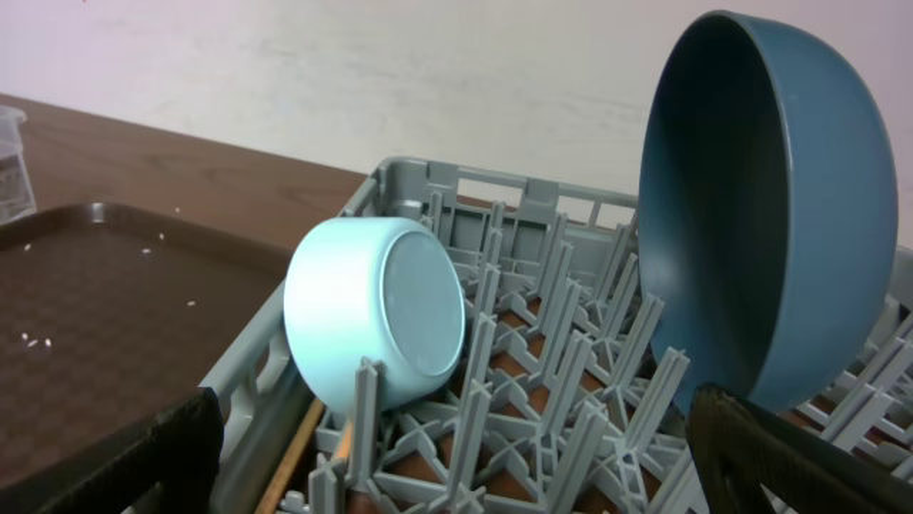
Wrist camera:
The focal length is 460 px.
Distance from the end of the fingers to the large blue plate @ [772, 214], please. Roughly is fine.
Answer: 24 cm
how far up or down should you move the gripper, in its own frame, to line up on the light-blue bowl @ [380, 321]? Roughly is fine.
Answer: Down 5 cm
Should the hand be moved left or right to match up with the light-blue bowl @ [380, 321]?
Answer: Left
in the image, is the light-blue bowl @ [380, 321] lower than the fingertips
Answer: No
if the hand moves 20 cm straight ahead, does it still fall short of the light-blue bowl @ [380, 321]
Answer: No
